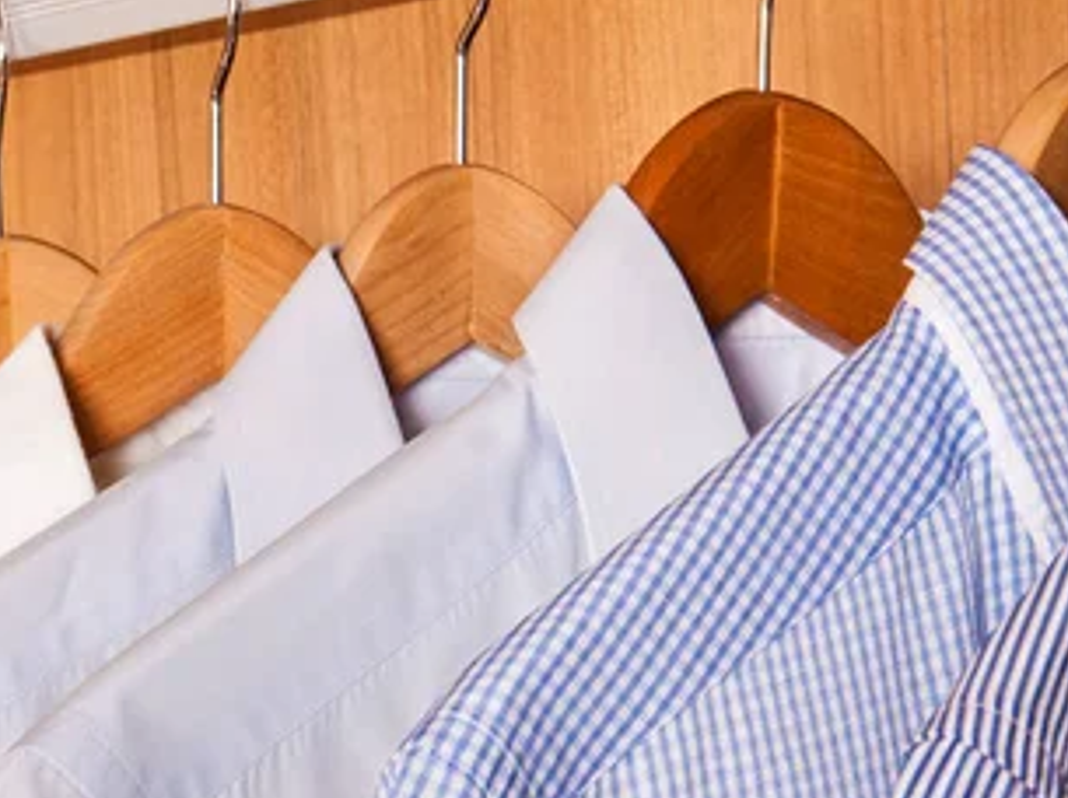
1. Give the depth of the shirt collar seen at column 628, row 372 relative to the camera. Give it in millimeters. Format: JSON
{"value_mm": 852}
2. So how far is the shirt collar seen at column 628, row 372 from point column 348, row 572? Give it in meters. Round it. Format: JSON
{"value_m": 0.09}
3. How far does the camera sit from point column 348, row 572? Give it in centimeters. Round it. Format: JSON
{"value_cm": 81}
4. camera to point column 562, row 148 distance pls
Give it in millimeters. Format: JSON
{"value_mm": 1140}
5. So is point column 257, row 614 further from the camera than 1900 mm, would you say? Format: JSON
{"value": false}
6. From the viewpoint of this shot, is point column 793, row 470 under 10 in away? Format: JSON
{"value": false}
